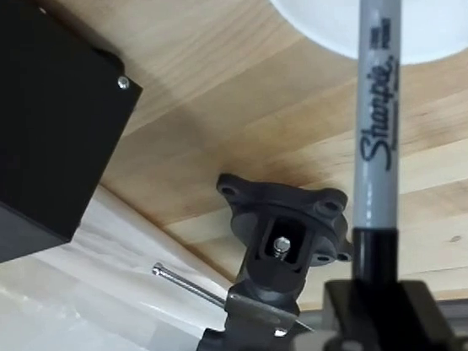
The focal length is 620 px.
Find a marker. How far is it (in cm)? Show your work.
Pixel: (377, 134)
Edge pixels: (357, 117), (398, 118)
Span in the image = √((398 − 357)² + (118 − 117)²) = 41 px
Real span ≈ 1.1 cm
Distance = focal length × real span ÷ span in the image = 620 × 1.1 ÷ 41 = 16.6 cm
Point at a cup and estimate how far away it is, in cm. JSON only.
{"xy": [458, 4], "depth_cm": 21.0}
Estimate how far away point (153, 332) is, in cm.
88.6
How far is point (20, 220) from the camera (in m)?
0.39
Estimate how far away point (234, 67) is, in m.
0.43
